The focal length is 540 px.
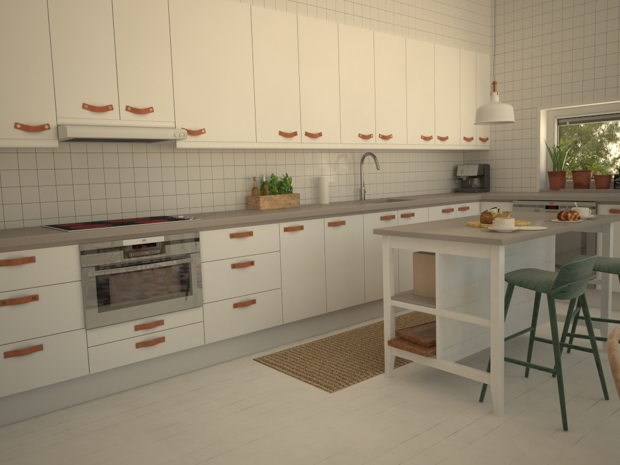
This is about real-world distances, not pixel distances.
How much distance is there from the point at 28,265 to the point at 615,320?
10.7 feet

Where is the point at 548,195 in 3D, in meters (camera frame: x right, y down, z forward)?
(2.03, -0.28, 4.58)

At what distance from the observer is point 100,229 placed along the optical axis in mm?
2803

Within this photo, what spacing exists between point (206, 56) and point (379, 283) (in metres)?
2.13

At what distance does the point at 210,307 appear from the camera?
3.29 meters

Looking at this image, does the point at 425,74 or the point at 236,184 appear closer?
the point at 236,184

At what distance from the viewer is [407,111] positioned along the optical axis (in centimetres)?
471

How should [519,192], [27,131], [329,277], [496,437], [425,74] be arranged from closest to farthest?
[496,437] < [27,131] < [329,277] < [425,74] < [519,192]

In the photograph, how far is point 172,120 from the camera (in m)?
3.29

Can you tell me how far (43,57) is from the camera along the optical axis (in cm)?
281

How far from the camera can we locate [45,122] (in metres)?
2.83

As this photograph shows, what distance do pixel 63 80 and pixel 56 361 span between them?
58.1 inches

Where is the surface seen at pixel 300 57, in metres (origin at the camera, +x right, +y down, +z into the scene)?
(-0.07, -1.25, 3.91)

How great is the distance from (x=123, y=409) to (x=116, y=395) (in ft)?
0.69

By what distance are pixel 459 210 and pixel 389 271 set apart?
214 centimetres

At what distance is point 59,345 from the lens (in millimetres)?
2730

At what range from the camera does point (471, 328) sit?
3.01m

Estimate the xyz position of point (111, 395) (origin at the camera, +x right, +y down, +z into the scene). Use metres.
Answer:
(-1.10, 0.93, 2.97)

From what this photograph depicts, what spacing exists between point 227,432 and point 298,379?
0.69 metres

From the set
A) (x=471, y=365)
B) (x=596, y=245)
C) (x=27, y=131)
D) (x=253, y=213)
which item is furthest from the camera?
(x=596, y=245)

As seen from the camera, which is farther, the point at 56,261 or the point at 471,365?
the point at 471,365

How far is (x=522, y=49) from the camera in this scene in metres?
5.24

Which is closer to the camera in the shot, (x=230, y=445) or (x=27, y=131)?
(x=230, y=445)
